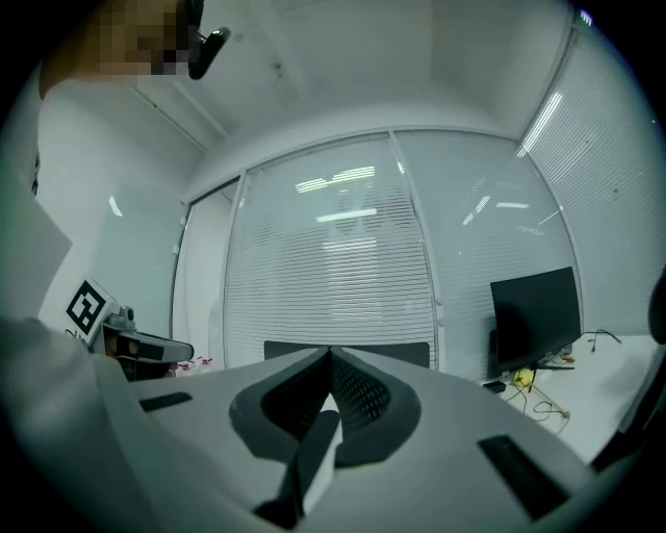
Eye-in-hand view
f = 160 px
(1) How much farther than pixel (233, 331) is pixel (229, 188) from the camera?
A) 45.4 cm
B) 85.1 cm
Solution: A) 45.4 cm
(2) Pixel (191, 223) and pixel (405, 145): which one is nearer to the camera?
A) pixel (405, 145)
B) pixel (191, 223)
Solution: A) pixel (405, 145)
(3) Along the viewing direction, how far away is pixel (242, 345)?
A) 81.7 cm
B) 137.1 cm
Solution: A) 81.7 cm
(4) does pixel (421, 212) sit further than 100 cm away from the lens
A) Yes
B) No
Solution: B) No
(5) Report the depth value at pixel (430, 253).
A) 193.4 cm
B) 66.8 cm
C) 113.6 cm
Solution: B) 66.8 cm
